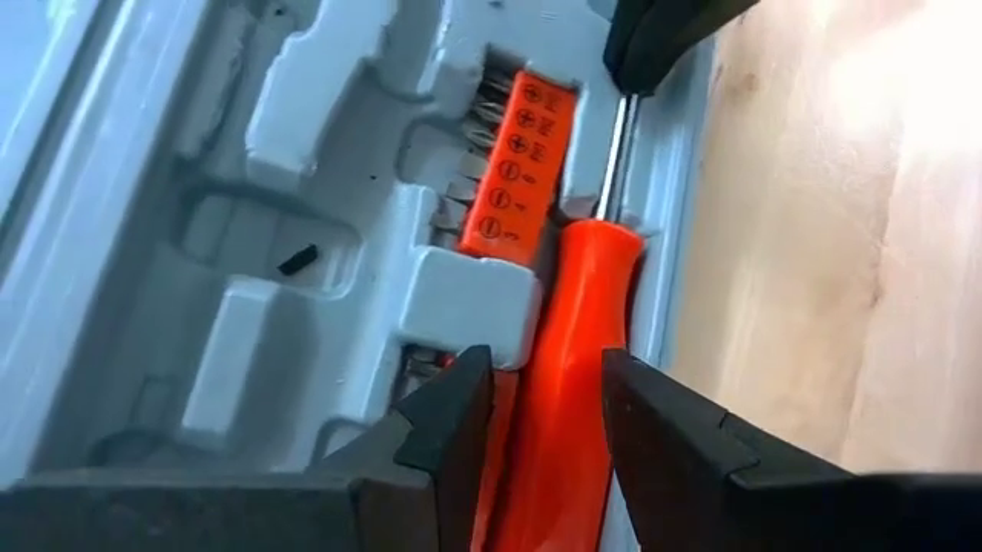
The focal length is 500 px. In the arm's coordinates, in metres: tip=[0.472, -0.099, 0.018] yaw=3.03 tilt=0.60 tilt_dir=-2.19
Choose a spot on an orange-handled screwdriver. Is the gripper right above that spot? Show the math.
Orange-handled screwdriver: pixel (560, 338)
Spot straight below the gripper: (539, 366)
Offset right in the picture ≈ 0.004 m
Offset up in the picture ≈ 0.007 m
Picture right, in the arm's axes = (cos(yaw), sin(yaw)) = (cos(3.03), sin(3.03)) = (-0.994, 0.111)
Picture up, in the arm's axes = (-sin(yaw), cos(yaw)) = (-0.111, -0.994)
Move = offset right · picture right + offset up · picture up = 0.004 · (-0.994, 0.111) + 0.007 · (-0.111, -0.994) = (-0.005, -0.007) m
Target = tip + move = (0.472, -0.099) + (-0.005, -0.007) = (0.467, -0.106) m
Length of the move = √((-0.005)² + (-0.007)²) = 0.009 m
Lined up (within 0.02 m)? 0.009 < 0.02, so yes
